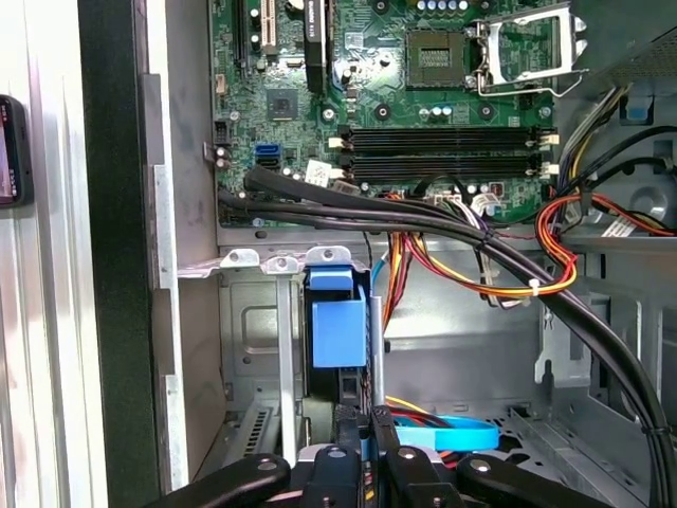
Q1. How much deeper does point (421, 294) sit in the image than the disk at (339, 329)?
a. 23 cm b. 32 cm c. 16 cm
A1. c

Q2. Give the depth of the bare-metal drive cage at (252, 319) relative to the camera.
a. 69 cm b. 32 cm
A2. b

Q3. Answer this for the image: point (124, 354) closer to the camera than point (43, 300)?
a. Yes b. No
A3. a

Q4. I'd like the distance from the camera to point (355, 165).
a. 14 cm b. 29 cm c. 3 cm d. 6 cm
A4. b

